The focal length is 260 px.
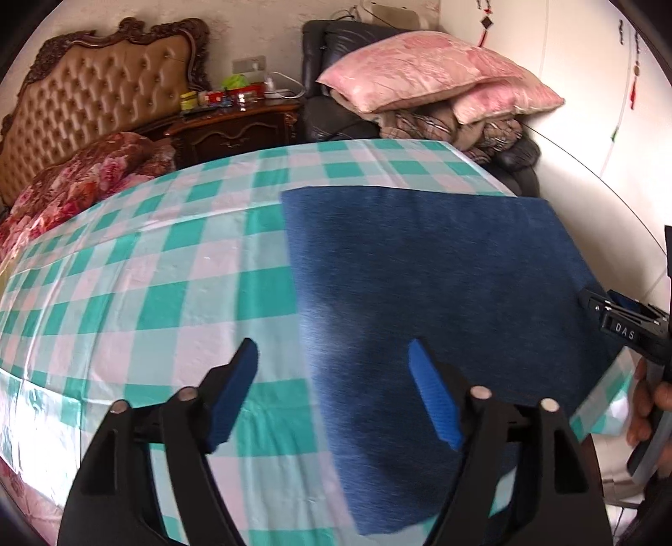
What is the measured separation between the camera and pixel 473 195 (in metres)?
0.235

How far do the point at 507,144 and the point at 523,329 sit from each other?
864 millimetres

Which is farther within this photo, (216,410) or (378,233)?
(378,233)

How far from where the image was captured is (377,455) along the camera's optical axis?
109mm

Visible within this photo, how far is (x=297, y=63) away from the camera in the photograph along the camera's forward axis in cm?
103.9

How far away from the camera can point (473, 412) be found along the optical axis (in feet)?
0.212

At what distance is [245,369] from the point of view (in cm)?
9.1

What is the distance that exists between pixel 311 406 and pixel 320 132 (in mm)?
651

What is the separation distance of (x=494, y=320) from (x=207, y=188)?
0.420 m

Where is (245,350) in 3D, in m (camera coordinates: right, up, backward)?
(-0.035, -0.030, -0.095)

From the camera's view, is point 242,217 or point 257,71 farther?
point 257,71

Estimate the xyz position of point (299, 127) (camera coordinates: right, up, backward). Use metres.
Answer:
(-0.151, 0.620, -0.954)

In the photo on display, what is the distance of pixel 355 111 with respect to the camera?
66.7 centimetres

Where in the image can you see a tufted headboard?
(96, 92)

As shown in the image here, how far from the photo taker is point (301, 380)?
17.2 centimetres

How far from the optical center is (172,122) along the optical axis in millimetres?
988

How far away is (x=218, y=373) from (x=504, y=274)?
0.220 metres

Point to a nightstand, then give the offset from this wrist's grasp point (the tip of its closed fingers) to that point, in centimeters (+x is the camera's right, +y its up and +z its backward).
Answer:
(234, 126), offset (-40.7, 64.0, -73.9)

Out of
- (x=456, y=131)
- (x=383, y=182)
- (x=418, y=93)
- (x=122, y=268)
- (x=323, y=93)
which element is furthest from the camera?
(x=323, y=93)
